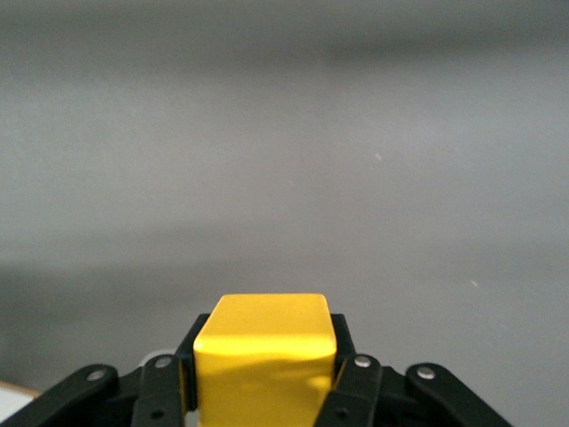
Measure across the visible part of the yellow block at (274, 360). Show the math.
Real size: about 4.8 cm
Opposite edges: (195, 360), (334, 360)
Apparent size = 334 - 195 = 139 px
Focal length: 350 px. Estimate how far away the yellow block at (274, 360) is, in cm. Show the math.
Distance = focal length * real size / apparent size = 350 * 4.8 / 139 = 12.1 cm
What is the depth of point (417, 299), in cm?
49.7
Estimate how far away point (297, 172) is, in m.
0.466
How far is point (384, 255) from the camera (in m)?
0.485
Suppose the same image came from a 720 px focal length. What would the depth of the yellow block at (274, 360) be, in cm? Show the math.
Distance = focal length * real size / apparent size = 720 * 4.8 / 139 = 24.9 cm
